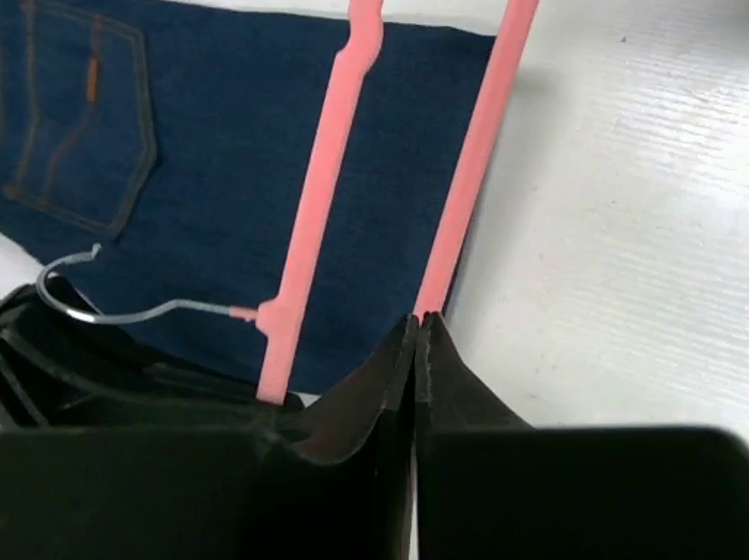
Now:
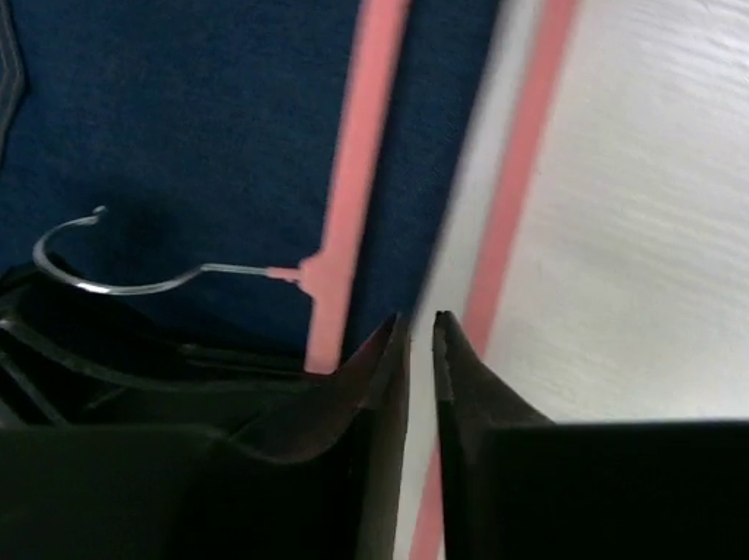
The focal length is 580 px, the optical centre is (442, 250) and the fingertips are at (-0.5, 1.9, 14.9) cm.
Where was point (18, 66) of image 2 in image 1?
[153, 146]
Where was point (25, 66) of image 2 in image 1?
[159, 147]
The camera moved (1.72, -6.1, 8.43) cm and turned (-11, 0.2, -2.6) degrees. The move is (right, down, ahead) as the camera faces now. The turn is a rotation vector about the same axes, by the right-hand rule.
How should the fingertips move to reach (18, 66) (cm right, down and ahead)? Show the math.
Same point in image 1: (153, 146)
Lens distortion: small
Corrected for the turn = (153, 146) rotated by (11, -0.2, 2.6) degrees = (142, 11)
Shift in x = 142 - 18 = 124 px
Pixels from centre = 142 - 442 = -300 px
Depth = (focal length × move right - pixels from centre × move ahead) / shift = (580 × 1.72 - (-300) × 8.43) / 124 = (997.6 - (-2529)) / 124 = 3526.6 / 124 = 28.4 cm
Right of the camera ≈ -21.1 cm
Down from the camera ≈ -9.2 cm
From the fingertips = (right, down, depth) - fingertips = (-21.1, -9.2, 28.4) - (-0.5, 1.9, 14.9) = (-20.6, -11.1, 13.5) cm
Between the fingers? no
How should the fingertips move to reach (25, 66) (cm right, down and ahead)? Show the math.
Same point in image 1: (159, 147)
Lens distortion: small
Corrected for the turn = (159, 147) rotated by (11, -0.2, 2.6) degrees = (148, 12)
Shift in x = 148 - 25 = 123 px
Pixels from centre = 148 - 442 = -294 px
Depth = (focal length × move right - pixels from centre × move ahead) / shift = (580 × 1.72 - (-294) × 8.43) / 123 = (997.6 - (-2478.42)) / 123 = 3476.02 / 123 = 28.3 cm
Right of the camera ≈ -20.7 cm
Down from the camera ≈ -9.2 cm
From the fingertips = (right, down, depth) - fingertips = (-20.7, -9.2, 28.3) - (-0.5, 1.9, 14.9) = (-20.2, -11.1, 13.4) cm
Between the fingers? no
